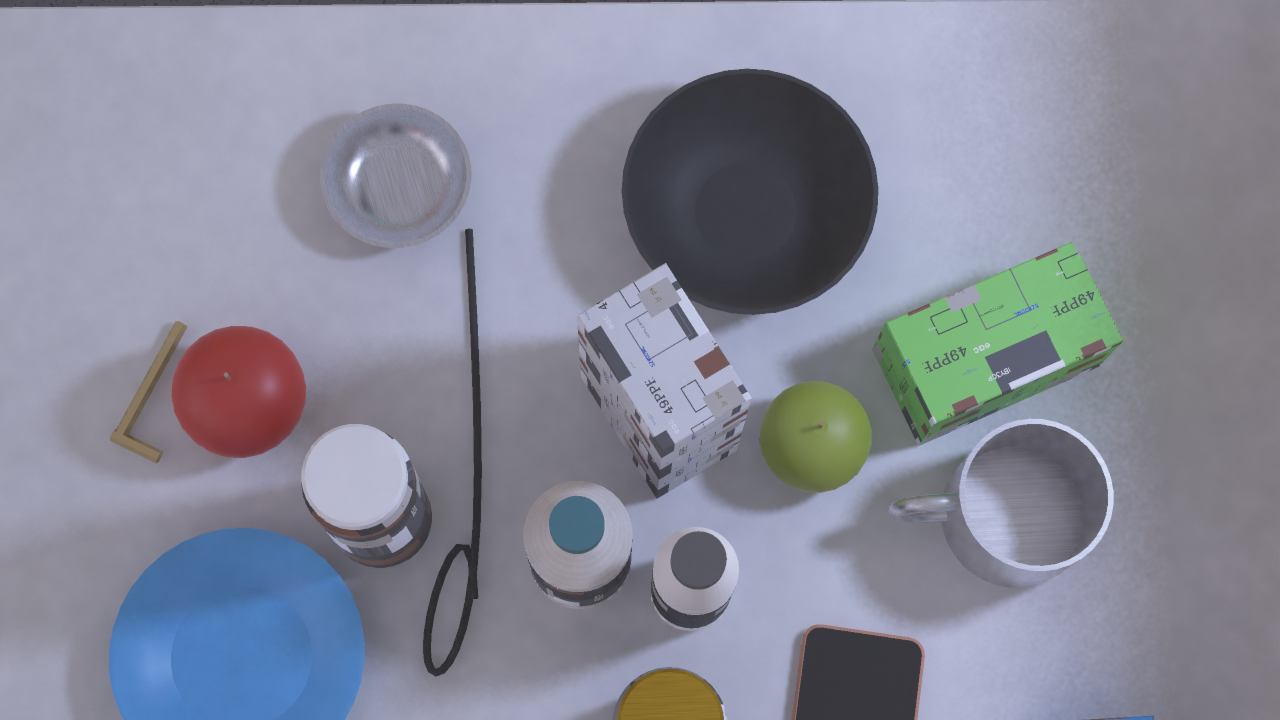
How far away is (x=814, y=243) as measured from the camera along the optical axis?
1.381m

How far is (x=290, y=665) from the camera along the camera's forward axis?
1.325 meters

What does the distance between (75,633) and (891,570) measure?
0.487 meters

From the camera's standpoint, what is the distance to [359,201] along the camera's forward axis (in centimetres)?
138.9

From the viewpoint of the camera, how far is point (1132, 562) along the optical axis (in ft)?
4.425

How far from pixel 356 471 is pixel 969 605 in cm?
38.6

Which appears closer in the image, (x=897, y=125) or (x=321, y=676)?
(x=321, y=676)

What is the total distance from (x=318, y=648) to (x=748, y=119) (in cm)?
41.5

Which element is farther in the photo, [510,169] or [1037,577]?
[510,169]

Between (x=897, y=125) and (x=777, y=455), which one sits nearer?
(x=777, y=455)

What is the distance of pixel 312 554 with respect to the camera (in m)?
1.323

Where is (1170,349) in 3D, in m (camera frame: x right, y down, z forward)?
(0.325, -0.006, 1.378)

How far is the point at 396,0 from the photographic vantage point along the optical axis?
7.388 ft

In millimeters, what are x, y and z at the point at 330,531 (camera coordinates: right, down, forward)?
(-168, 93, 1221)

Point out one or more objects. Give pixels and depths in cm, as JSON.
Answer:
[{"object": "plate", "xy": [237, 634], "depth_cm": 132.9}, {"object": "bottle", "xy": [693, 578], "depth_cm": 120.4}]

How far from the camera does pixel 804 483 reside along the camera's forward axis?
4.314 feet

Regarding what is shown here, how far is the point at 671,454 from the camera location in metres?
1.230

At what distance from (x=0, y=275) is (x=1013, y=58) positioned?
645mm
